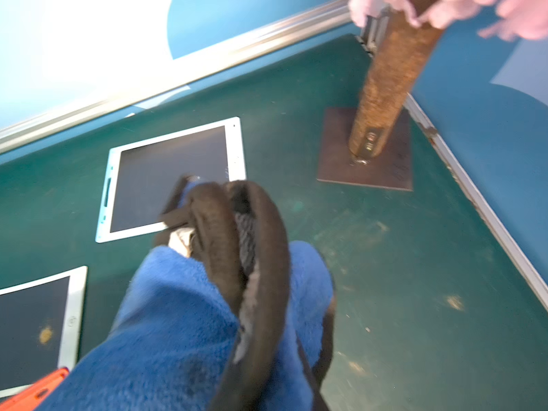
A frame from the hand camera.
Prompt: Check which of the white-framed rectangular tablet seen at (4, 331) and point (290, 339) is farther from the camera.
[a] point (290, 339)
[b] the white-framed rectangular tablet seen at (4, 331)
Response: b

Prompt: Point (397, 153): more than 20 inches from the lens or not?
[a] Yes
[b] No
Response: b

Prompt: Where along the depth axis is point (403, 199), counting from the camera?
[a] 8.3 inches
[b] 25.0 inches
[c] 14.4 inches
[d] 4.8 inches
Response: c

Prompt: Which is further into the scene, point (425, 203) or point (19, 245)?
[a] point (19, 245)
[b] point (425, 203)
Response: a

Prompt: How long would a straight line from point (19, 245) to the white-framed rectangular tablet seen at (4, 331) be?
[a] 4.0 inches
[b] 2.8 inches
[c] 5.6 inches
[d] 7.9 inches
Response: c

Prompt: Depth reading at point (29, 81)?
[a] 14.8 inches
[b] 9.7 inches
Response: a

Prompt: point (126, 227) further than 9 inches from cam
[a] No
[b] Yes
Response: b

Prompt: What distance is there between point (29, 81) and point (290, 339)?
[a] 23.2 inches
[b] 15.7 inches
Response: a

